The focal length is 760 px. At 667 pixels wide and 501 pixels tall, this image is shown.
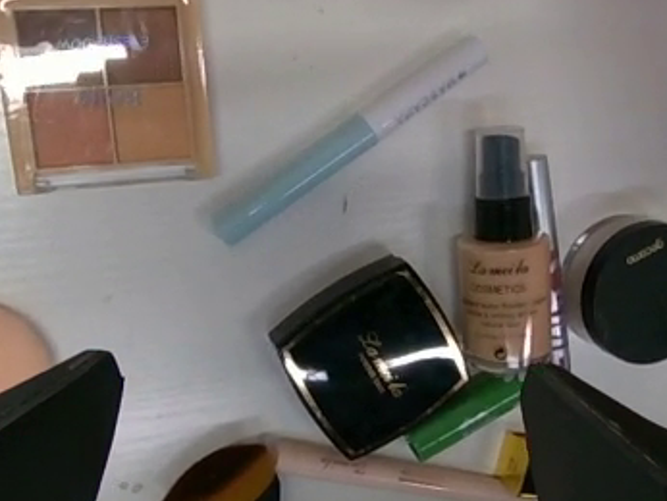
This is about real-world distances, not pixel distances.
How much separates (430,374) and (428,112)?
4.12 inches

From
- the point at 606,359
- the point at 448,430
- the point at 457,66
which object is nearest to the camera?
the point at 457,66

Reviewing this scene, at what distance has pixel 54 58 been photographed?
26.1 centimetres

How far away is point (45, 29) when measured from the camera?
258mm

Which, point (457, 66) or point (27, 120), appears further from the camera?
point (457, 66)

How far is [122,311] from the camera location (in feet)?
0.937

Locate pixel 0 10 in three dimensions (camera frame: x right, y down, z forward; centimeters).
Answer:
(-10.9, -7.9, 25.4)

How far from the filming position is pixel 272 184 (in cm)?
28.4

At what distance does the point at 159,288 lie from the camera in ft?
0.942

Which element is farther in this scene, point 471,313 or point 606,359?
point 606,359

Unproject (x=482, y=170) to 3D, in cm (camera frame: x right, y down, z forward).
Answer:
(5.8, -3.1, 29.5)

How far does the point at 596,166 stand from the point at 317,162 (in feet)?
0.416

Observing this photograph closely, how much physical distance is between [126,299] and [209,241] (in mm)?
38

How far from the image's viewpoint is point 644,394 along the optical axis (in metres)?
0.357

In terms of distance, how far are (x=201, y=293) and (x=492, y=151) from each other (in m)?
0.124

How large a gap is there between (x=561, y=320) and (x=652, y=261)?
4.5 cm

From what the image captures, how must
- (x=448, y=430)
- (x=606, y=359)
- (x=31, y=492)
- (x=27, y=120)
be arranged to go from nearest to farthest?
1. (x=31, y=492)
2. (x=27, y=120)
3. (x=448, y=430)
4. (x=606, y=359)

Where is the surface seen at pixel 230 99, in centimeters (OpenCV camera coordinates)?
(-3.8, -5.5, 28.1)

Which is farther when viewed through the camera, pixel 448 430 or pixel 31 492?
pixel 448 430

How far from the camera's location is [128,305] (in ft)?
0.937

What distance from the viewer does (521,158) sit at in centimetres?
29.4

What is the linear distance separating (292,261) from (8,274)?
10.4cm

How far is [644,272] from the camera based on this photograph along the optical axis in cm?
31.3
